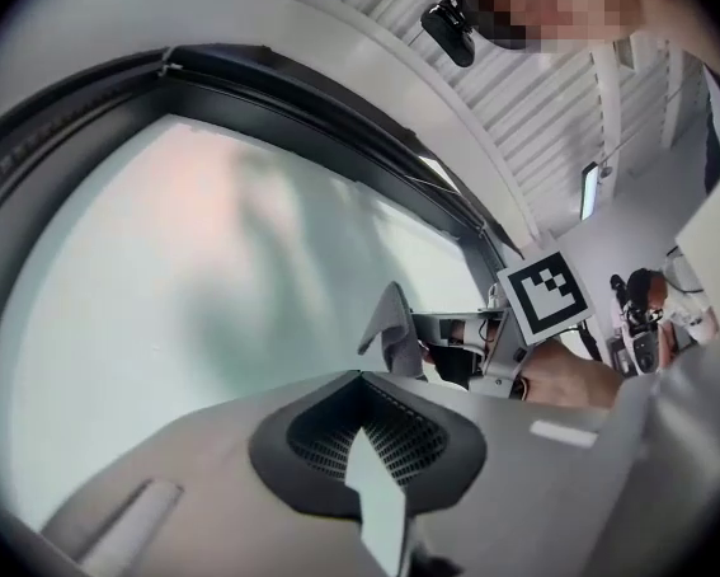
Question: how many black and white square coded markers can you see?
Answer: there's just one.

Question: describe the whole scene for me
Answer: a wide, curved view takes in a large pale pane with a dark frame on the left and a smooth grey surface with a black mesh-covered opening along the bottom. on the right, a device with a patterned square tag holds a grey cloth near the pane. behind it is a bright room with a ridged white ceiling, a light fixture and someone in the background.

Question: How far apart, point to point, are the cloth at (391, 328) and point (375, 281) (cm)? Round it.
Answer: 9

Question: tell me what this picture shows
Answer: it's a fisheye view of a gripper-like device holding a grey cloth by a big pale glass panel, with a dark mesh vent in the foreground.

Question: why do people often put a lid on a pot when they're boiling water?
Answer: it traps the heat so the water boils faster.

